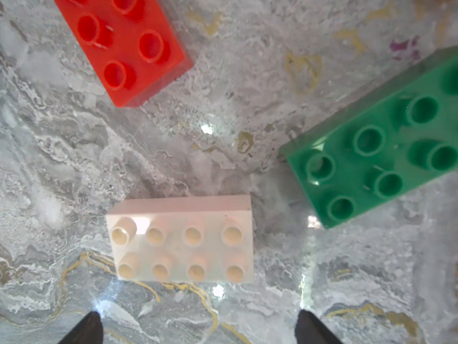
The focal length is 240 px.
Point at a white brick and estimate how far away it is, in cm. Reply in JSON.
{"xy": [182, 237], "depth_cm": 10.3}
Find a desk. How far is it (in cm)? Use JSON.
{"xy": [18, 199], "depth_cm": 13.7}
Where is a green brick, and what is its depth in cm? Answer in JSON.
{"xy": [405, 132], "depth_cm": 8.0}
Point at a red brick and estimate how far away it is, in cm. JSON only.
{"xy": [120, 29], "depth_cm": 8.6}
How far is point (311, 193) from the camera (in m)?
0.089
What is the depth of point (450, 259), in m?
0.107
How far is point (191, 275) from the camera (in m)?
0.105
